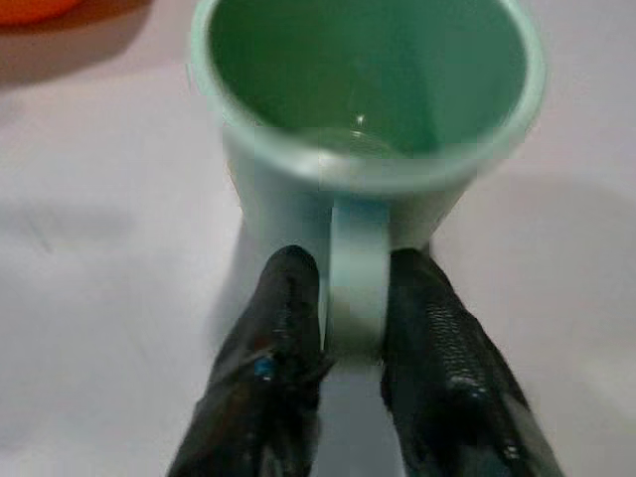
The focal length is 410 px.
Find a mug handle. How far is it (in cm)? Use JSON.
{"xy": [361, 242], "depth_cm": 7.7}
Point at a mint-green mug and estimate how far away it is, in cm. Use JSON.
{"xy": [365, 109], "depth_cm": 15.9}
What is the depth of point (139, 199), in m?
0.174
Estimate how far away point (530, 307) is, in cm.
15.4
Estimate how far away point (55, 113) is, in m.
0.201
